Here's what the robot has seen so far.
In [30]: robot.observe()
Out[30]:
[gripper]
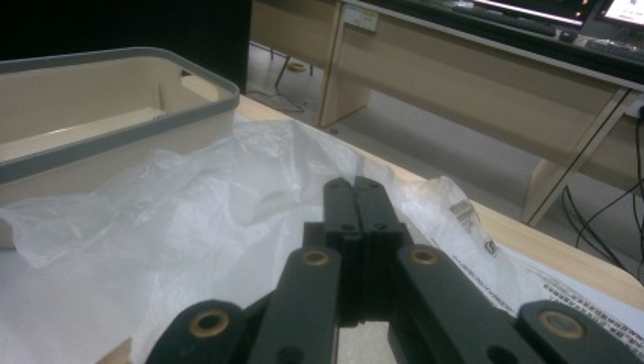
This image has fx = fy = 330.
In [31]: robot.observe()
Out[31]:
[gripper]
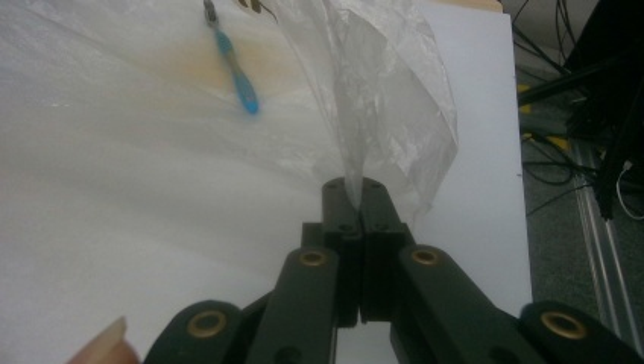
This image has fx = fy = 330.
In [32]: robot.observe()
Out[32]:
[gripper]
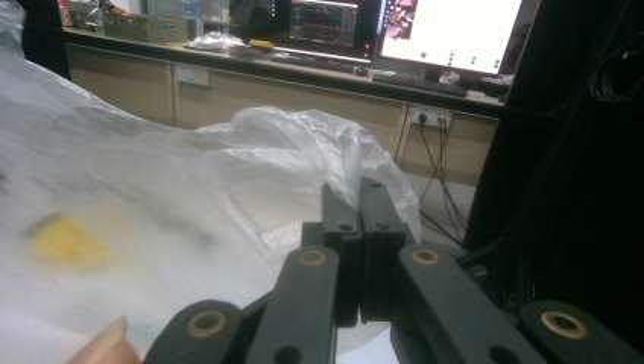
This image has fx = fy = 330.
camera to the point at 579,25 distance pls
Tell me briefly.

The point at 579,25 sits 0.98 metres from the camera.

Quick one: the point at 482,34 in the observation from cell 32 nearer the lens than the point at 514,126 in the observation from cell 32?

no

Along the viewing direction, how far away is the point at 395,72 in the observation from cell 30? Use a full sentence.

The point at 395,72 in the observation from cell 30 has a depth from the camera of 1.59 metres.

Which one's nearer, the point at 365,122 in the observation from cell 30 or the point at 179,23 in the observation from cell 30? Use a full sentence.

Between the point at 365,122 in the observation from cell 30 and the point at 179,23 in the observation from cell 30, the one that comes first in depth is the point at 179,23 in the observation from cell 30.

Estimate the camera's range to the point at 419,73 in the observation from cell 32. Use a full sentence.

The point at 419,73 in the observation from cell 32 lies at roughly 1.77 metres from the camera.

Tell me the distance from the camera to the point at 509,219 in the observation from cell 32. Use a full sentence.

As far as I can tell, the point at 509,219 in the observation from cell 32 is 1.25 metres from the camera.

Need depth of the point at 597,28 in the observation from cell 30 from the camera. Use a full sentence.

Looking through the camera, the point at 597,28 in the observation from cell 30 is about 1.37 metres away.

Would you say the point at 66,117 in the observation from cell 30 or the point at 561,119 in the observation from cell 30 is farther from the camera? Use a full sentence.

Of the point at 66,117 in the observation from cell 30 and the point at 561,119 in the observation from cell 30, the one farther from the camera is the point at 561,119 in the observation from cell 30.

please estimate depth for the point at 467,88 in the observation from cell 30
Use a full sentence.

Looking through the camera, the point at 467,88 in the observation from cell 30 is about 1.45 metres away.

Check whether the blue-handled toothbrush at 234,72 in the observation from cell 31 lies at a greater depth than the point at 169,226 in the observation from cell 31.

yes

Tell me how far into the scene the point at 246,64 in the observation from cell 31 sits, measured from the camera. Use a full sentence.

The distance between the lens and the point at 246,64 in the observation from cell 31 is 0.31 metres.

